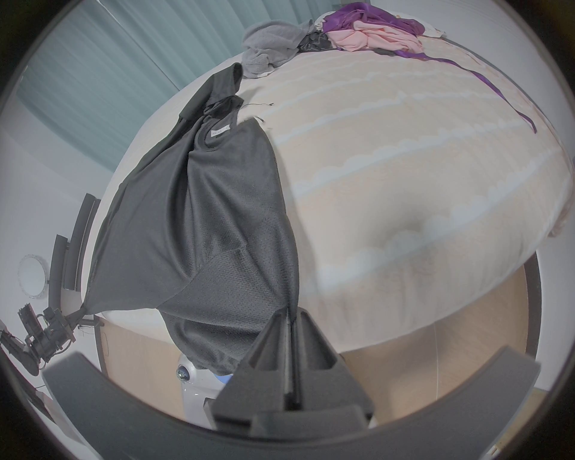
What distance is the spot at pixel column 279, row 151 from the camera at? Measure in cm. 15.0 cm
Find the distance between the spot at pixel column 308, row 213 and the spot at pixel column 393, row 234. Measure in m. 0.063 m
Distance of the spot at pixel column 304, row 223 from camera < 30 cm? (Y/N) Y
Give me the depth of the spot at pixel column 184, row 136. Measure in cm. 25.4 cm
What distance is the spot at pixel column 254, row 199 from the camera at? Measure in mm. 129 mm
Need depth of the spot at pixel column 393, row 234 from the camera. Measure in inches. 3.7 in
